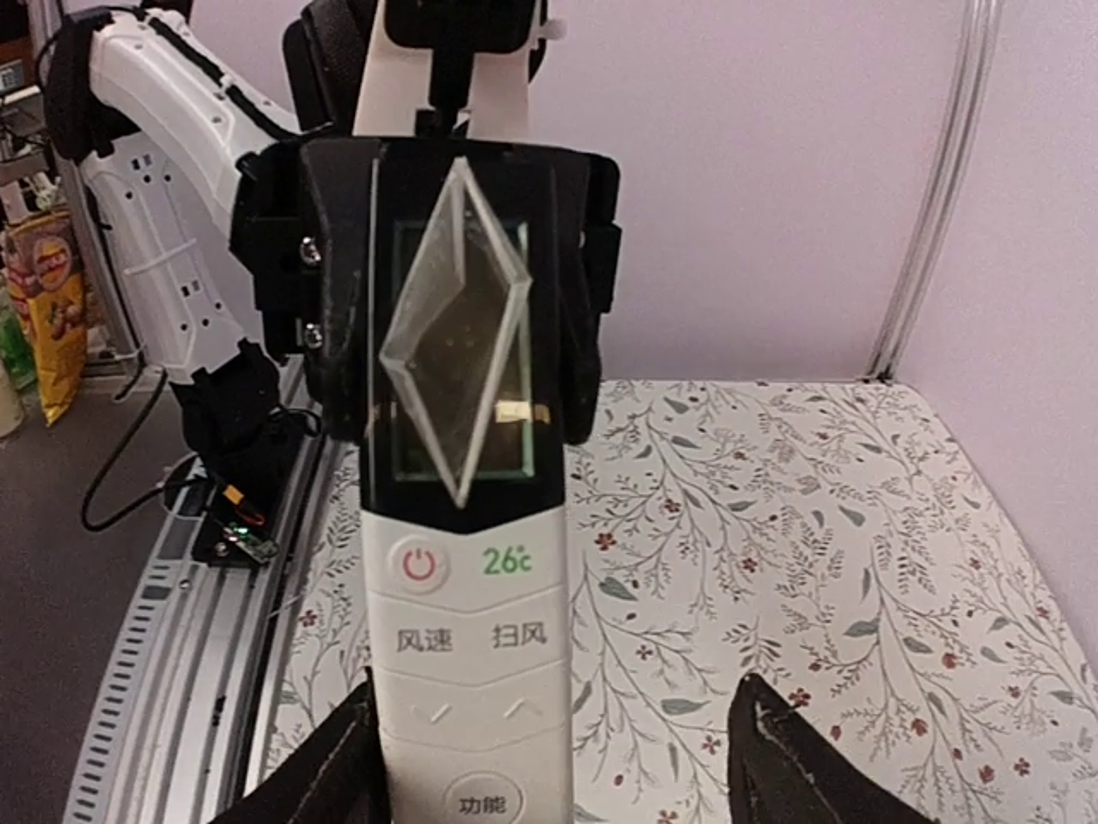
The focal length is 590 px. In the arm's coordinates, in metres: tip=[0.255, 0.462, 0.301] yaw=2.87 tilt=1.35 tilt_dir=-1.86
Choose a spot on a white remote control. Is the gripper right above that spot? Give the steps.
White remote control: pixel (470, 642)
Spot straight below the gripper: (558, 708)
Offset right in the picture ~ -0.013 m
Offset up in the picture ~ -0.002 m
Picture right, in the arm's axes = (cos(yaw), sin(yaw)) = (cos(2.87), sin(2.87)) = (-0.963, 0.268)
Picture up, in the arm's axes = (-sin(yaw), cos(yaw)) = (-0.268, -0.963)
Move = offset right * picture right + offset up * picture up = -0.013 * (-0.963, 0.268) + (-0.002) * (-0.268, -0.963) = (0.013, -0.002) m
Goal = tip + move = (0.255, 0.462) + (0.013, -0.002) = (0.268, 0.460) m
Distance to move = sqrt(0.013**2 + (-0.002)**2) = 0.013 m
Lined up (within 0.02 m)? 0.013 < 0.02, so yes
